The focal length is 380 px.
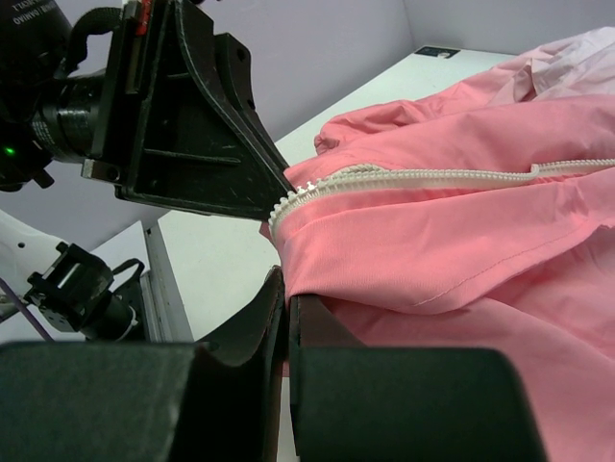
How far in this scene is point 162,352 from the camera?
3.3cm

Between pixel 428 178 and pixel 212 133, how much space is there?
0.103 meters

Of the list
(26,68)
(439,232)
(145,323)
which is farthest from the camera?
(145,323)

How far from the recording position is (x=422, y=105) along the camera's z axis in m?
0.538

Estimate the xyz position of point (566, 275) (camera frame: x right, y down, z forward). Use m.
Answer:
(0.148, 0.022, 0.213)

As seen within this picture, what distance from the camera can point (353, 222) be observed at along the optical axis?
14.7cm

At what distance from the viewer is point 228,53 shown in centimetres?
20.4

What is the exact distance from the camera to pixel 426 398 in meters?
0.031

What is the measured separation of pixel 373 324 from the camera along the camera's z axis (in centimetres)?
15.7

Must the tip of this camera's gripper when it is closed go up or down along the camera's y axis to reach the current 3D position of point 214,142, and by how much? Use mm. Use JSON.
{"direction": "up", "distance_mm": 61}

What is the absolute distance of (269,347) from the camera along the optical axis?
0.078 metres

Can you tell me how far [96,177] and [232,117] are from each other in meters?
0.069

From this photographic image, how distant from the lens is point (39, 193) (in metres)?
0.684

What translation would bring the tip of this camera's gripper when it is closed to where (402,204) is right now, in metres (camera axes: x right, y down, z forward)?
(0.047, -0.030, 0.012)

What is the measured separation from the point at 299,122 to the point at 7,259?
600 millimetres

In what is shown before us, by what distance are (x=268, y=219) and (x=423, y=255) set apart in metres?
0.068

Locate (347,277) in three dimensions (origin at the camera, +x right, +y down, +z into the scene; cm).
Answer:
(1.4, 1.4, 13.4)

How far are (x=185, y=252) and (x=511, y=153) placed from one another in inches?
20.84

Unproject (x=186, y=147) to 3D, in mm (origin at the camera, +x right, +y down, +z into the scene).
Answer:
(-60, -44, 185)

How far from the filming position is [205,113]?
18.3cm

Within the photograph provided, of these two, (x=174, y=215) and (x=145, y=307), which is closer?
(x=145, y=307)

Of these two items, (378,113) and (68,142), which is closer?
(68,142)

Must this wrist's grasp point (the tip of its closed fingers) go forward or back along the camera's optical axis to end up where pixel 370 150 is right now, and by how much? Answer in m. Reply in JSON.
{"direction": "forward", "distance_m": 0.028}

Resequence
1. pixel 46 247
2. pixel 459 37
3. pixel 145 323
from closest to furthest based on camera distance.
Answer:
pixel 46 247 → pixel 145 323 → pixel 459 37

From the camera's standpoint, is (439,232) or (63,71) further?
(63,71)

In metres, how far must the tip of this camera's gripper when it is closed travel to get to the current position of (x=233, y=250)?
0.442

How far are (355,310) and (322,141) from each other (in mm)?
444
